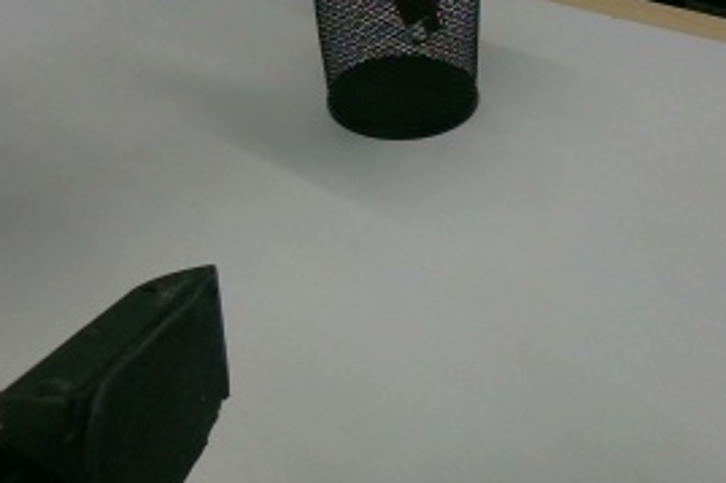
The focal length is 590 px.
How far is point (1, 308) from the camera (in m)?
0.22
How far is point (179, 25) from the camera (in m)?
0.41
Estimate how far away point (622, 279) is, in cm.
22.7
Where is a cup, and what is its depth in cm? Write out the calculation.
Position in the image: (400, 52)
Opposite edges: (319, 36), (476, 36)
Span in pixels = 476 − 319 = 157 px
True span ≈ 7.5 cm
Distance from the camera = focal length × true span / span in pixels = 590 × 7.5 / 157 = 28.2 cm
